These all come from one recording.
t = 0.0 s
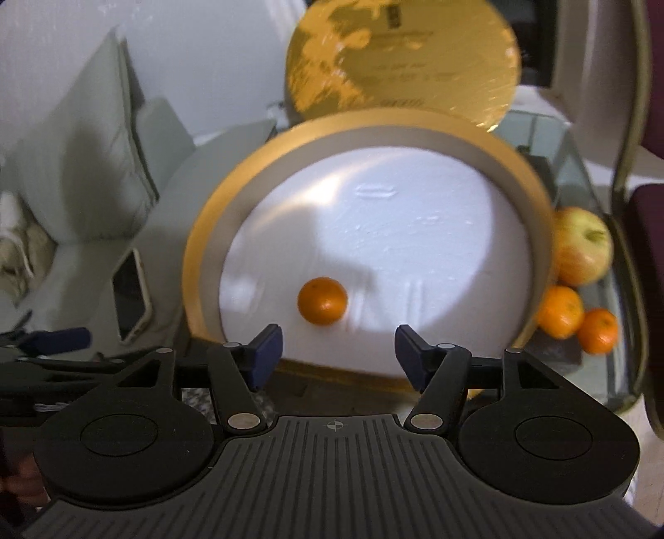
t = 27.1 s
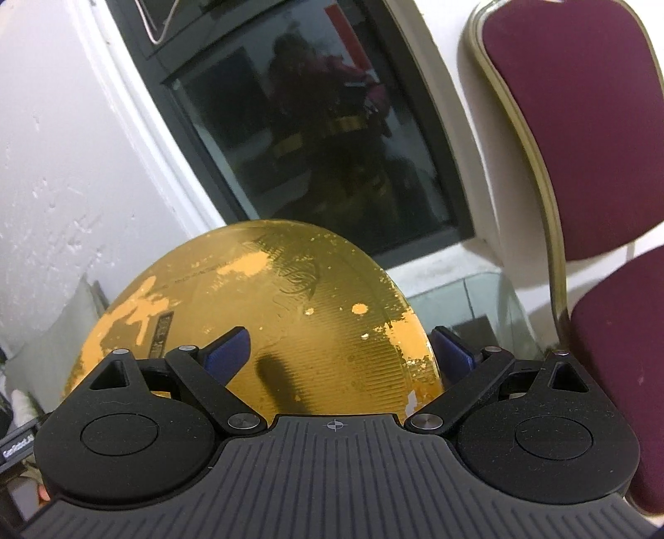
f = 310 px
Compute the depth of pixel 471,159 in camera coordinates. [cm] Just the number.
48.6
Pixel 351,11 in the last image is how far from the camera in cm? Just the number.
43.7
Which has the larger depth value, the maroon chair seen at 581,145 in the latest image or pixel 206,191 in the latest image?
pixel 206,191 in the latest image
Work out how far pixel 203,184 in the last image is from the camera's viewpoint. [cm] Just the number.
61.1
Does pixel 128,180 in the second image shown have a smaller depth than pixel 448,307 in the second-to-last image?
No.
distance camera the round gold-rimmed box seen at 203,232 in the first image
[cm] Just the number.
35.1
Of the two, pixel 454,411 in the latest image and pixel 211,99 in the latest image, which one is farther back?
pixel 211,99 in the latest image
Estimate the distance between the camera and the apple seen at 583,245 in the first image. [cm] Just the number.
21.8
